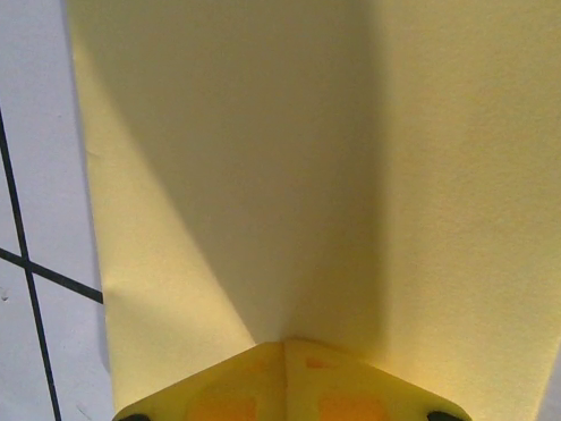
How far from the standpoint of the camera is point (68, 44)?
0.315 ft

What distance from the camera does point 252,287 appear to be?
9.3cm

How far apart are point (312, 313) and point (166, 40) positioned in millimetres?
59

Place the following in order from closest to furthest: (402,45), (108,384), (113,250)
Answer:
(402,45) → (113,250) → (108,384)

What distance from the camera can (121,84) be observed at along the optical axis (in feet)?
0.303

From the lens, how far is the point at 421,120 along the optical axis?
66mm

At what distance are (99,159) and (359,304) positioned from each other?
0.067 meters

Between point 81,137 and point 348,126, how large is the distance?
67 mm

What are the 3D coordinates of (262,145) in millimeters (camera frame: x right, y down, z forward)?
(-3, -12, 80)

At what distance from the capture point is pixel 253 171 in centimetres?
8.3

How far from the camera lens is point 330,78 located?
0.070 m

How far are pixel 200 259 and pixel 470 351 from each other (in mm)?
56

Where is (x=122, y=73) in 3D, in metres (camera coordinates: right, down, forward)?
(-0.032, -0.028, 0.091)

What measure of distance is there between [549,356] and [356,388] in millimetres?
29

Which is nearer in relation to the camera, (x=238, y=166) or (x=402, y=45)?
(x=402, y=45)

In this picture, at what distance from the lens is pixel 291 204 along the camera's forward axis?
3.21 inches

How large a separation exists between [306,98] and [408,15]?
2.0cm

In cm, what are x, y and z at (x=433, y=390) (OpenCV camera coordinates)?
(2.7, 3.2, 8.0)

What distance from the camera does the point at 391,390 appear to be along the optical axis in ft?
0.228

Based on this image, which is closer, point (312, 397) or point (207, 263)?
point (312, 397)

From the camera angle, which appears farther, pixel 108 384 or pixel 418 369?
pixel 108 384

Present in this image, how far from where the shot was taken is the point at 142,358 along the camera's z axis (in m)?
0.121

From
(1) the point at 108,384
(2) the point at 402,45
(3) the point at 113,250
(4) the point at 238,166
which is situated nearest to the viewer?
(2) the point at 402,45
